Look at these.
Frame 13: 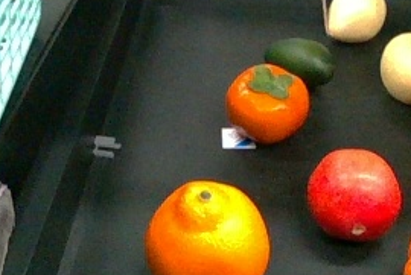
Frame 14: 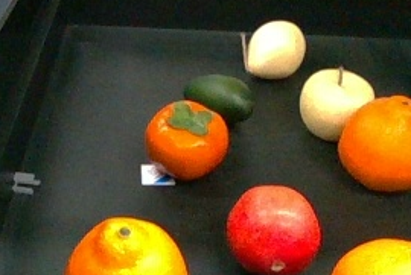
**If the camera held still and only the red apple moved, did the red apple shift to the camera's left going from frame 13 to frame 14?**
Yes.

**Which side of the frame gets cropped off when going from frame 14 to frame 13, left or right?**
Right.

